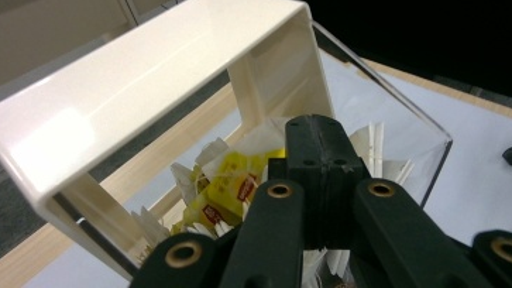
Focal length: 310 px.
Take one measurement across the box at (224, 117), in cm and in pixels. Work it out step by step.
True size ≈ 15.2 cm
Edges: (9, 173), (382, 77)
Size in pixels = √((382 − 9)² + (173 − 77)²) = 385 px
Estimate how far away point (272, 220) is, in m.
0.061
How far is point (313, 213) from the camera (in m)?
0.084
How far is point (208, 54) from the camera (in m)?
0.130
